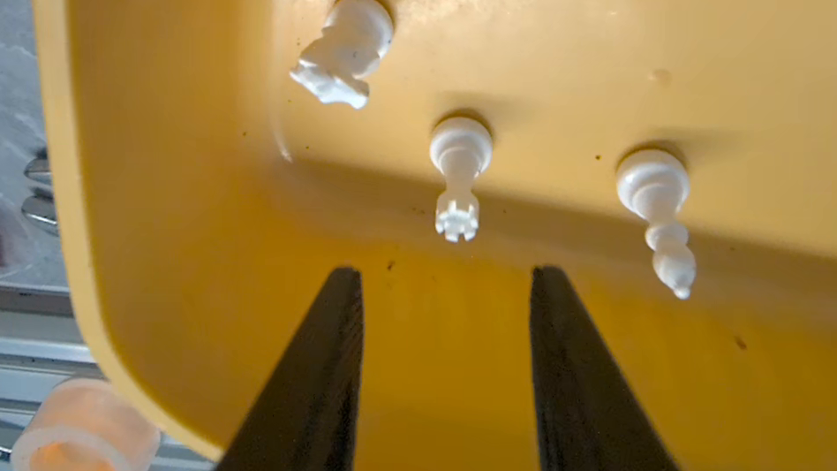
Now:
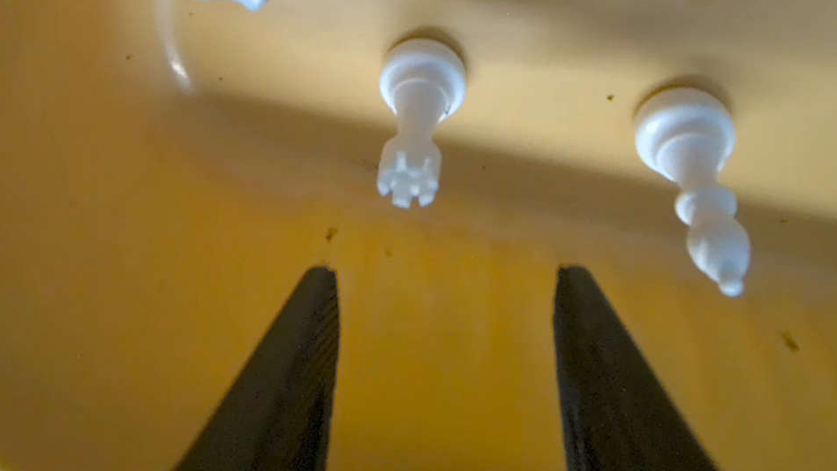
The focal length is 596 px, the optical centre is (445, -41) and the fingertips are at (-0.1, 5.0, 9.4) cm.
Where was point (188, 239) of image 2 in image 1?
[289, 269]
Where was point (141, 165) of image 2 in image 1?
[254, 214]
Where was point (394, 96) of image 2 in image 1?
[441, 160]
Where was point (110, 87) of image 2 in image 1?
[232, 154]
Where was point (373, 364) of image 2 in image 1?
[426, 360]
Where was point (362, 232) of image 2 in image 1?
[414, 263]
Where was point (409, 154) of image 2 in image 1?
[458, 202]
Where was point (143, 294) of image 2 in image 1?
[263, 308]
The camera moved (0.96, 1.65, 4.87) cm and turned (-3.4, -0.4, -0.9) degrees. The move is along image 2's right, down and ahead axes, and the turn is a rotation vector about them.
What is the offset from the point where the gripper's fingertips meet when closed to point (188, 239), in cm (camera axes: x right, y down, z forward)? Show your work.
Match in image 1: (289, 269)
Lens distortion: small
With the camera's turn undone = (289, 269) rotated by (3.4, 0.4, 0.9) degrees = (293, 223)
Parallax in x = 293 − 188 = 105 px
Pixels from centre = 293 − 445 = -152 px
Depth = (focal length × move right − pixels from centre × move ahead) ÷ parallax = (596 × 0.96 − (-152) × 4.87) ÷ 105 = (572.16 − (-740.24)) ÷ 105 = 1312.4 ÷ 105 = 12.5 cm
Right of the camera ≈ -5.4 cm
Down from the camera ≈ 5.5 cm
From the fingertips = (right, down, depth) − fingertips = (-5.4, 5.5, 12.5) − (-0.1, 5.0, 9.4) = (-5.3, 0.5, 3.1) cm
Between the fingers? no
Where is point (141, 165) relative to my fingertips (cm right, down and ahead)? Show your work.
Match in image 1: (254, 214)
Lens distortion: small
With the camera's turn undone = (254, 214) rotated by (3.4, 0.4, 0.9) degrees = (259, 170)
Parallax in x = 259 − 141 = 118 px
Pixels from centre = 259 − 445 = -186 px
Depth = (focal length × move right − pixels from centre × move ahead) ÷ parallax = (596 × 0.96 − (-186) × 4.87) ÷ 118 = (572.16 − (-905.82)) ÷ 118 = 1477.98 ÷ 118 = 12.5 cm
Right of the camera ≈ -6.4 cm
Down from the camera ≈ 4.1 cm
From the fingertips = (right, down, depth) − fingertips = (-6.4, 4.1, 12.5) − (-0.1, 5.0, 9.4) = (-6.3, -0.9, 3.1) cm
Between the fingers? no
